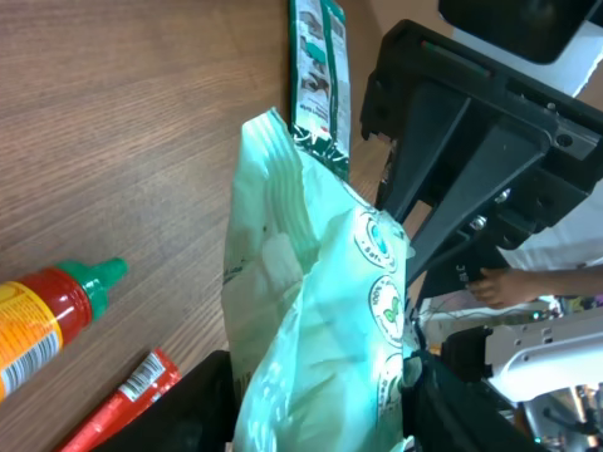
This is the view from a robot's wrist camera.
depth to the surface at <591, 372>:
33.9 centimetres
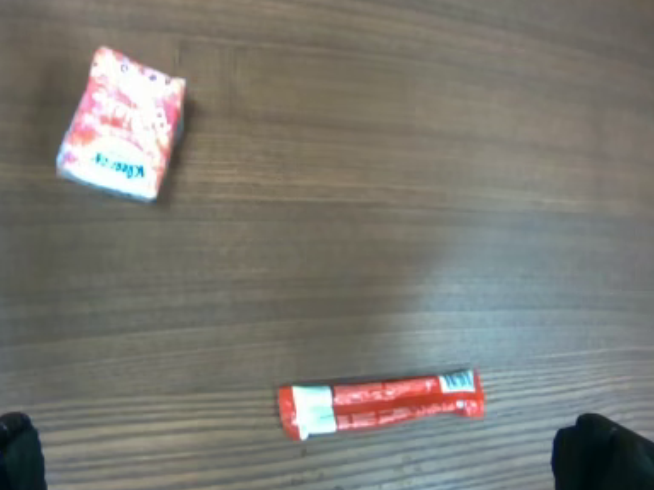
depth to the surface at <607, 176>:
50.2 centimetres
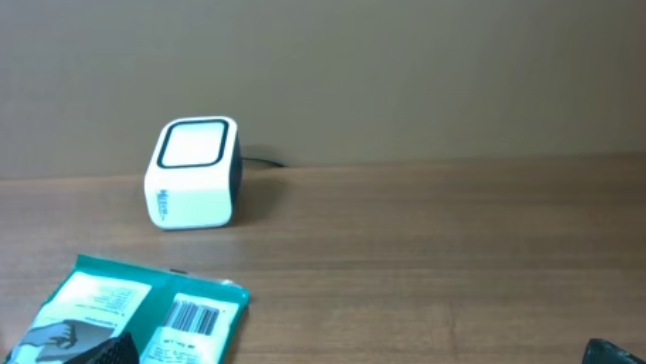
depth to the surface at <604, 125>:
58.2 centimetres
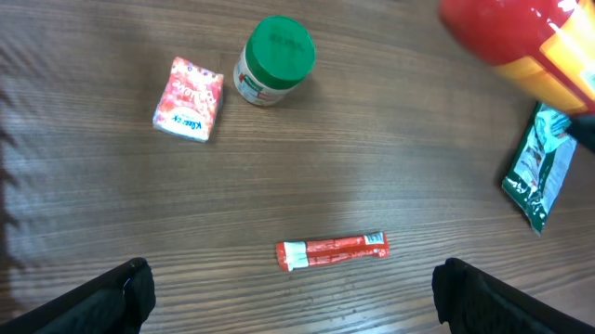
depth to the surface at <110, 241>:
28.3 centimetres
